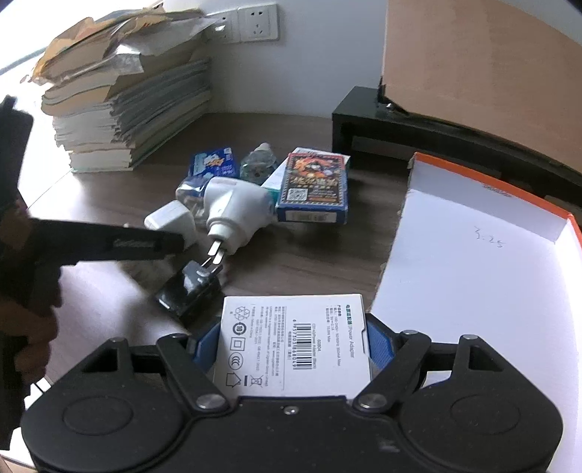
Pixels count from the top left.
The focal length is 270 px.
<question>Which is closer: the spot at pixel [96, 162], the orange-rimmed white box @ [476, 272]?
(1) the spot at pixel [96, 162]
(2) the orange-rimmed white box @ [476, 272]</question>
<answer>2</answer>
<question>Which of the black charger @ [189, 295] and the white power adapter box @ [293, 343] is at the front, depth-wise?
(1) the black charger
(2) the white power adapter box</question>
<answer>2</answer>
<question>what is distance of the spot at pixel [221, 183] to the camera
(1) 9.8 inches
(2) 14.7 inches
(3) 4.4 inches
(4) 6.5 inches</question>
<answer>1</answer>
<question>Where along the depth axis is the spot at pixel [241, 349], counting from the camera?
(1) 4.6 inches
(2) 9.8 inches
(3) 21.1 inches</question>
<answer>1</answer>
